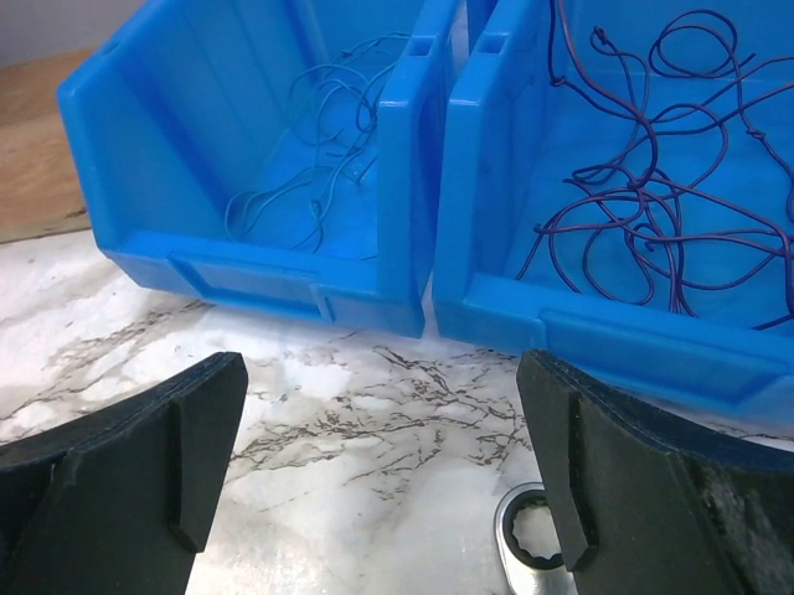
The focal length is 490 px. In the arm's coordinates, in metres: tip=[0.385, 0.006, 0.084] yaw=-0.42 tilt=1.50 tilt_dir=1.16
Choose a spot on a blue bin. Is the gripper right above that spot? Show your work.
Blue bin: pixel (519, 130)
Going straight down, the gripper lands at: (413, 442)
Error right in the image ≈ 0.057 m
Error up in the image ≈ 0.104 m
Image right, in the arm's axes = (cos(yaw), sin(yaw)) = (cos(-0.42), sin(-0.42)) = (0.913, -0.408)
Image up, in the arm's axes = (-sin(yaw), cos(yaw)) = (0.408, 0.913)
Move = error right * image right + error up * image up = 0.057 * (0.913, -0.408) + 0.104 * (0.408, 0.913) = (0.094, 0.072) m
Target = tip + move = (0.385, 0.006) + (0.094, 0.072) = (0.479, 0.078) m
Distance to move = sqrt(0.094^2 + 0.072^2) = 0.118 m
Lined up (within 0.02 m)? 0.118 >= 0.02, so no
